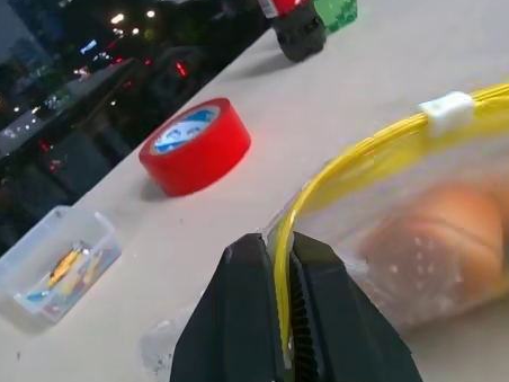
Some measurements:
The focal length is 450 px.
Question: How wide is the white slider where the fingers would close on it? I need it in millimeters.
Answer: Something like 13 mm.

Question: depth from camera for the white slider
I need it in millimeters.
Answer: The white slider sits about 118 mm away.

